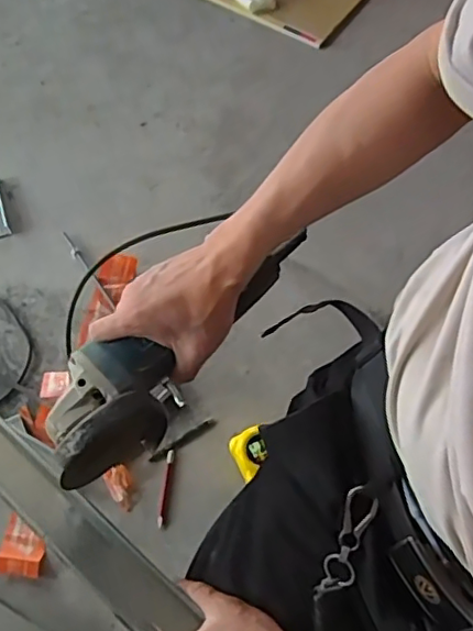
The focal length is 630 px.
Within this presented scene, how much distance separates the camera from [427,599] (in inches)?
17.19

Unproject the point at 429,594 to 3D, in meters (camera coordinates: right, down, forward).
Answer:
(0.129, 0.188, 0.431)

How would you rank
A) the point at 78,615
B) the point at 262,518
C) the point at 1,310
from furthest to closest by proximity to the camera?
the point at 1,310
the point at 78,615
the point at 262,518

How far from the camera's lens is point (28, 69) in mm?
1118

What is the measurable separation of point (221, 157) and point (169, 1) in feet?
1.393

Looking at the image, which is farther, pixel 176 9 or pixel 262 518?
pixel 176 9

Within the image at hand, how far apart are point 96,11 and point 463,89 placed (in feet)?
3.299

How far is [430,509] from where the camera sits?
409mm

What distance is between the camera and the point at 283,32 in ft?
3.949

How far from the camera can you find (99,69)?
1128 millimetres

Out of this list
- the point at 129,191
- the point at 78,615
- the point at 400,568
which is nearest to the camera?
the point at 400,568

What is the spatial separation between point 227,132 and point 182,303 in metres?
0.621

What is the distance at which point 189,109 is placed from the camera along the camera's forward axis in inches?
42.98

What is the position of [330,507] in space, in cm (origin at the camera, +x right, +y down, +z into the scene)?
(6.7, 13.9, 46.1)

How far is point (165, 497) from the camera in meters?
0.767

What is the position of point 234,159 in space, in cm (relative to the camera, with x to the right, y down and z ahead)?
(-0.5, -25.0, 102.6)

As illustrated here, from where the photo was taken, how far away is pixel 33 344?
2.797ft

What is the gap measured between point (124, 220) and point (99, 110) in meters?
0.241

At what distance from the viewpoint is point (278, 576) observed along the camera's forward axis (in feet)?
1.615

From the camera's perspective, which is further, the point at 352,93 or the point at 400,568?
the point at 352,93

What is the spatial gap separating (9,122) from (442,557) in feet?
3.095

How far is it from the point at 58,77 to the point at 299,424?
0.899 metres

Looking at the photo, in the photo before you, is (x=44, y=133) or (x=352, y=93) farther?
(x=44, y=133)
